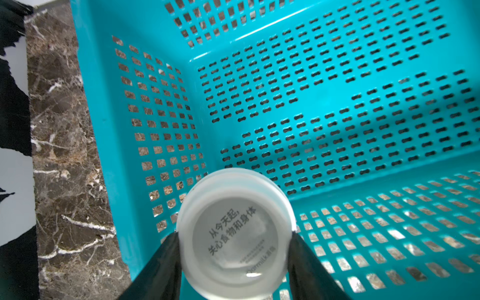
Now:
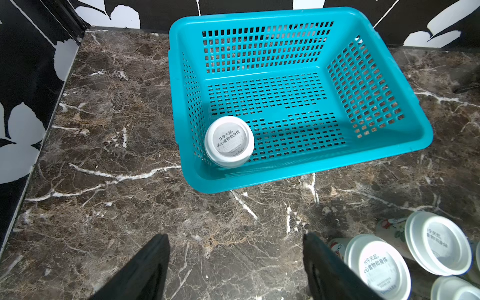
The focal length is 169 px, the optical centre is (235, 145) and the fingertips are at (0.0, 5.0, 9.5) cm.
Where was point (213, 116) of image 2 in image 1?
[214, 125]
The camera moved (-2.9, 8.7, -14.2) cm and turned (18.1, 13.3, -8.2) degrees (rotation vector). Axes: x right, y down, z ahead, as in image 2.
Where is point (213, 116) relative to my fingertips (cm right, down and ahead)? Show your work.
In image 1: (214, 125)
Lens distortion: small
Corrected for the turn = (214, 125) rotated by (-18.1, -13.3, 8.2) degrees = (171, 173)
Shift in y = 173 - 116 = 57 px
Pixels from centre = 173 - 145 = 28 px
Depth = (focal length * move down - pixels from centre * move ahead) / shift = (169 * 8.7 - 28 * (-14.2)) / 57 = (1470.3 - (-397.6)) / 57 = 1867.9 / 57 = 32.8 cm
Right of the camera ~ -4.4 cm
Down from the camera ~ -5.3 cm
From the fingertips = (right, down, depth) - fingertips = (-4.4, -5.3, 32.8) - (0.0, 5.0, 9.5) = (-4.4, -10.3, 23.3) cm
Between the fingers? no
